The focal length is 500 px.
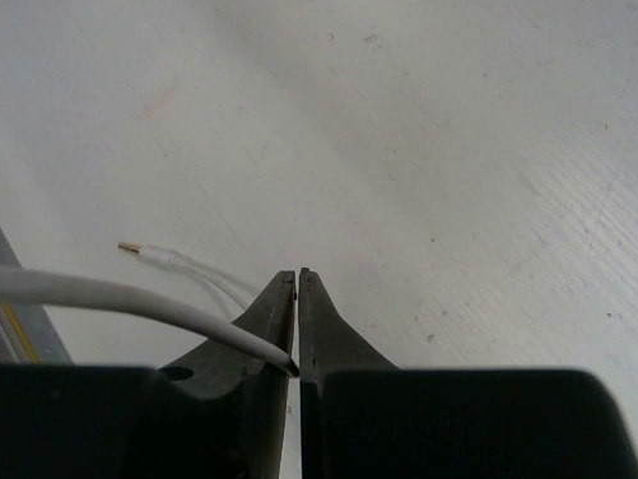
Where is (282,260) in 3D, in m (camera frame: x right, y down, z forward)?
(-0.017, 0.009, 0.224)

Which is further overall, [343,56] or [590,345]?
[343,56]

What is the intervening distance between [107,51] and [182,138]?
0.070m

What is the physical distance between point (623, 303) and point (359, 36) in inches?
6.64

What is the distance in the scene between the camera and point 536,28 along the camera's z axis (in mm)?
232

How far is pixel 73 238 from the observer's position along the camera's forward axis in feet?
0.791

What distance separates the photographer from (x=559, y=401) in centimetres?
3.4

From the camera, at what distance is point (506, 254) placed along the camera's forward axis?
212mm

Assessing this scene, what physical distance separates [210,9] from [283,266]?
0.144 metres

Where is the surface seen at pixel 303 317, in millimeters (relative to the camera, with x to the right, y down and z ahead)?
(-3, 17, 107)

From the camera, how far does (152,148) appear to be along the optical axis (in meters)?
0.246

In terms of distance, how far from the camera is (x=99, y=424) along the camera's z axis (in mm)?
32

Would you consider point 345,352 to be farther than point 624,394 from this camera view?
No

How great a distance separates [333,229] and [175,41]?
0.133 meters

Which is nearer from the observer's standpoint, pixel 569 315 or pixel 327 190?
pixel 569 315

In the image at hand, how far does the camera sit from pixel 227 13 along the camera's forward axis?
0.845 ft

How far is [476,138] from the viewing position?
0.225 meters
